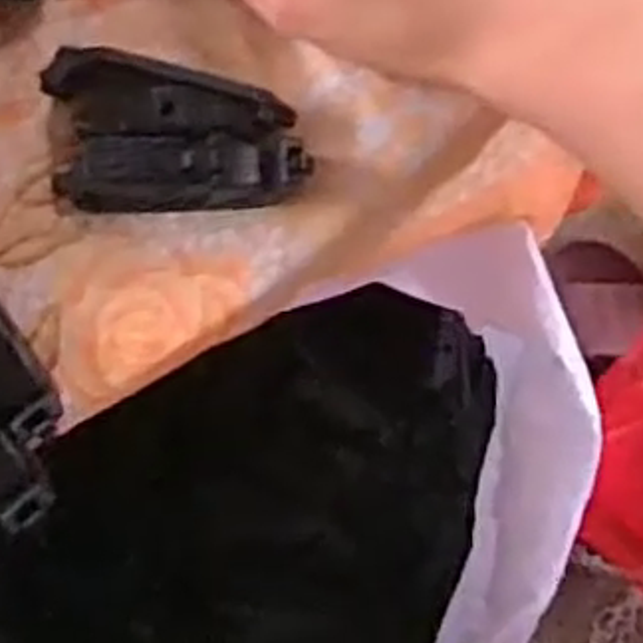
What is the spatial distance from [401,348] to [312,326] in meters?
0.045

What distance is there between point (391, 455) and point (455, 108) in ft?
0.818

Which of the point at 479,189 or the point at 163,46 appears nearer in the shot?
the point at 163,46

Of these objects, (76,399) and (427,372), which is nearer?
(76,399)

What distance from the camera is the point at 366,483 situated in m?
0.591

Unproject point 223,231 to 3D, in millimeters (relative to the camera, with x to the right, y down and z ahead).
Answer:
(-30, -27, 377)

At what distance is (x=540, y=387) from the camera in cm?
49.1

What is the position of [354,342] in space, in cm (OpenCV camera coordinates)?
(1.5, 1.0, 60.2)

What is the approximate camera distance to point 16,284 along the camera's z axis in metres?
0.373

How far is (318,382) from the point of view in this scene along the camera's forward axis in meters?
0.600

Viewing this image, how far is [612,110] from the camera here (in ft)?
1.129

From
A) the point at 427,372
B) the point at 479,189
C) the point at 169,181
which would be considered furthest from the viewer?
the point at 427,372

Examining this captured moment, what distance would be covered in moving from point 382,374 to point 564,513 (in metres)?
0.148

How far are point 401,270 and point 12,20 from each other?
0.205 metres

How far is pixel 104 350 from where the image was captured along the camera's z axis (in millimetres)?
371

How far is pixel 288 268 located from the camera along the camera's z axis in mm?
379

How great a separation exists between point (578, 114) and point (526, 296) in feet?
0.508

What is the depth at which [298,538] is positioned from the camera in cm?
59.6

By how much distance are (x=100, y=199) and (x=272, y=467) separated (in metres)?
0.266

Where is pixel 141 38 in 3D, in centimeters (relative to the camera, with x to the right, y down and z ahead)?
(-5.6, -8.8, 38.8)

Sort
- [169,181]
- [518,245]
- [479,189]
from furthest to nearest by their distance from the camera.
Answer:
[518,245], [479,189], [169,181]

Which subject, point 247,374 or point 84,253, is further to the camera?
point 247,374

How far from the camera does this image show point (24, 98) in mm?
382
